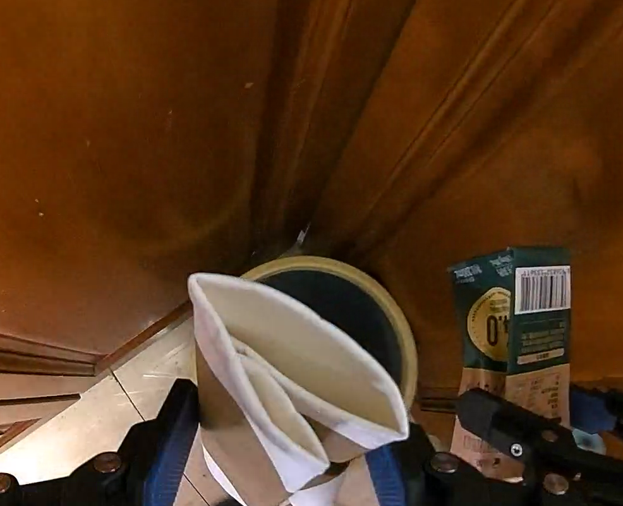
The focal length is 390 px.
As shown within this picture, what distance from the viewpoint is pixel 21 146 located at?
3.97 inches

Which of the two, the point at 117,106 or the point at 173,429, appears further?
the point at 117,106

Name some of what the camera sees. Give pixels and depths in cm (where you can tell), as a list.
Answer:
- floor (138, 410): 56.9 cm
- crushed paper cup (290, 354): 8.9 cm
- round bin (407, 328)

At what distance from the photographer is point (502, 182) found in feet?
0.726

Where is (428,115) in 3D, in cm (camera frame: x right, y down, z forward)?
(7.6, -9.0, 23.6)

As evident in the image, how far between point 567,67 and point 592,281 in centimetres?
12.6

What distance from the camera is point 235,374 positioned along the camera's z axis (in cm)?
8.3

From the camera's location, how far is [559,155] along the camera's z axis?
17.3 cm

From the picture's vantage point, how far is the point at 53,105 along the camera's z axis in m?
0.099

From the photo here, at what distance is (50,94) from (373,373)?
122mm

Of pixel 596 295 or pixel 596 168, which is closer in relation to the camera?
pixel 596 168

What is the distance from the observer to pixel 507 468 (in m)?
0.133

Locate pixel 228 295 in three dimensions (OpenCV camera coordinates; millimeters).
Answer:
(-20, 10, 94)

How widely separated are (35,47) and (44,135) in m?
0.039

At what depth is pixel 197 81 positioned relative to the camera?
5.65 inches

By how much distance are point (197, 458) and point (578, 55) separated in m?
0.679

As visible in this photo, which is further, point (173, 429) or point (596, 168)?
point (596, 168)

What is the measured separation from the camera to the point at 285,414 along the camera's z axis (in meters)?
0.080
